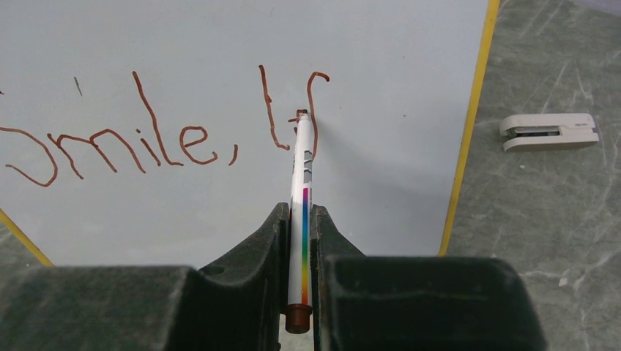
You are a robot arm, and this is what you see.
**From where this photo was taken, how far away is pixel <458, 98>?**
Around 20.9 centimetres.

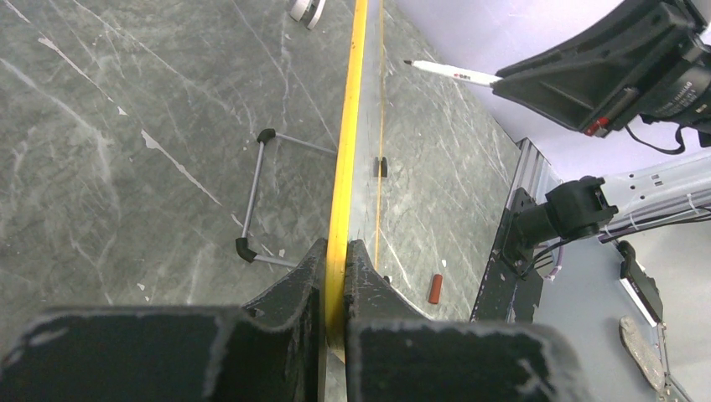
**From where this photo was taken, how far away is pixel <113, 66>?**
Around 34.4 centimetres.

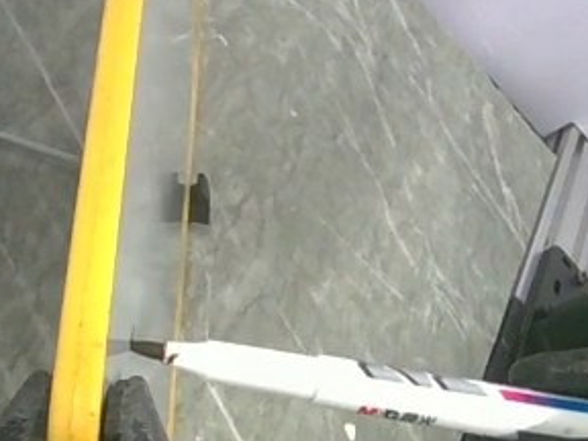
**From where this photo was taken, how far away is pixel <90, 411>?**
Around 10.5 centimetres.

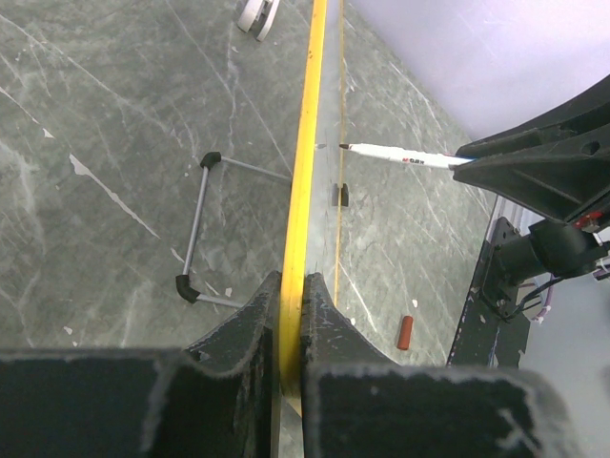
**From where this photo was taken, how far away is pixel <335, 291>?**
Around 43.4 centimetres.

